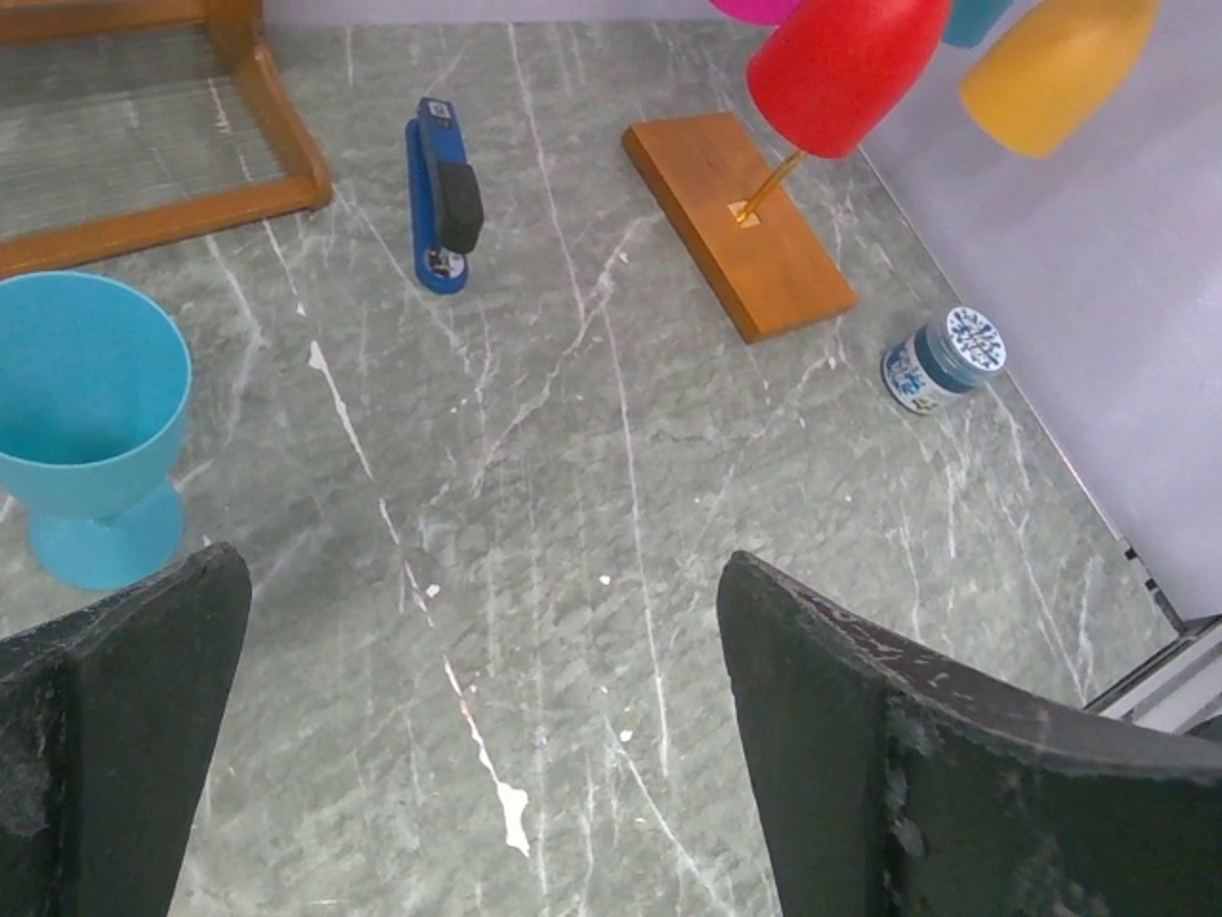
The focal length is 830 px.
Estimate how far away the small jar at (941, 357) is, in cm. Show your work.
True span ≈ 6.2 cm
Endpoints: (923, 327), (964, 395)
Span in pixels = √((964 - 923)² + (395 - 327)²) = 79 px
Distance = focal length · true span / span in pixels = 830 · 6.2 / 79 = 65.1 cm
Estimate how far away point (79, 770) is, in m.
0.092
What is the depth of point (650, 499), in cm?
56.0
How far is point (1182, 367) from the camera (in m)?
0.685
